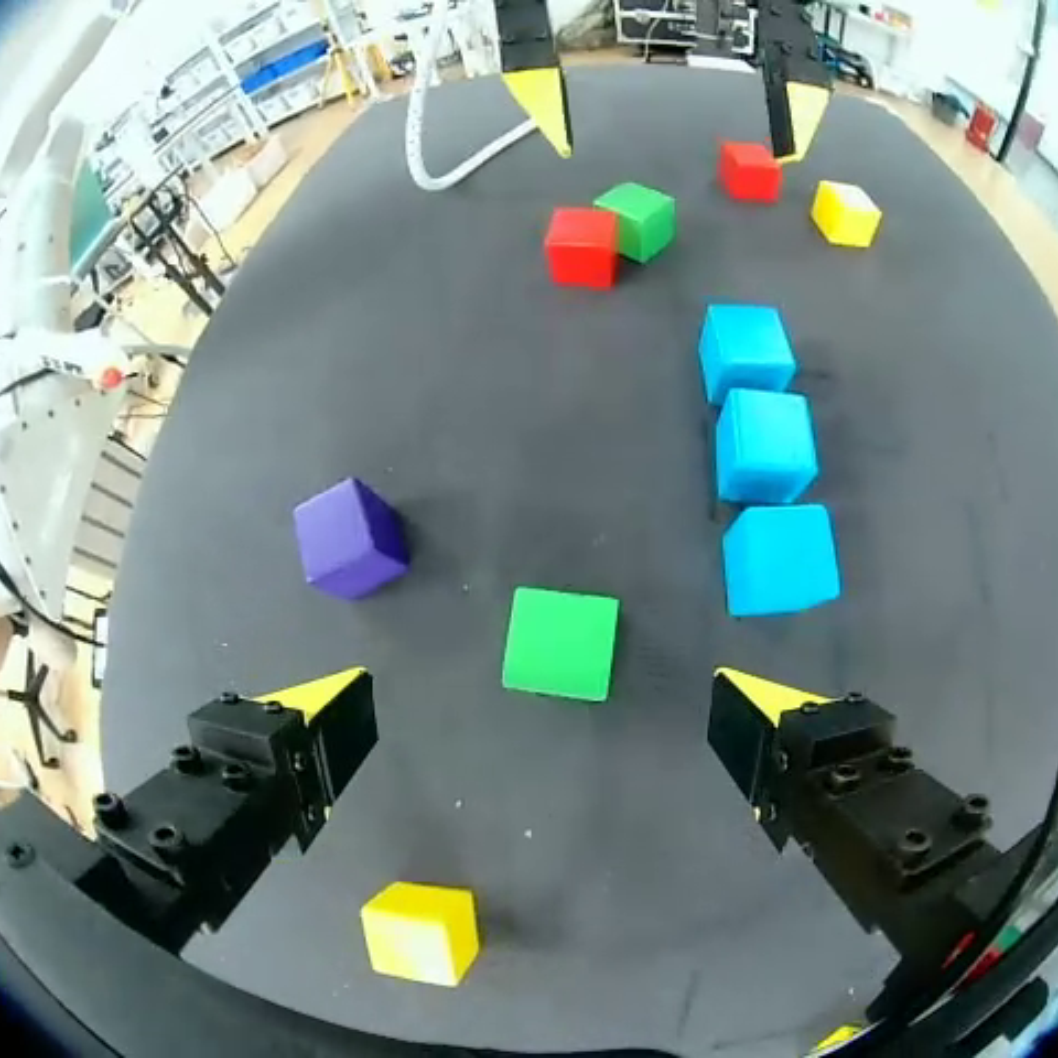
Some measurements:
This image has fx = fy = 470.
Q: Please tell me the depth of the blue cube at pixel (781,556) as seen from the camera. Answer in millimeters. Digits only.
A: 127
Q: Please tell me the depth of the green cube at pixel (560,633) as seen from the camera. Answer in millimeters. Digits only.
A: 127
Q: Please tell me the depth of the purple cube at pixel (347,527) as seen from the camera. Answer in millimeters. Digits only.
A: 146
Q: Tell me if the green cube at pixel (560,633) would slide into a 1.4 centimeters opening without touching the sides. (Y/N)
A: N.
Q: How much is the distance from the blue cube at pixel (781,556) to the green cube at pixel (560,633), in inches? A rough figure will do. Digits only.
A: 3
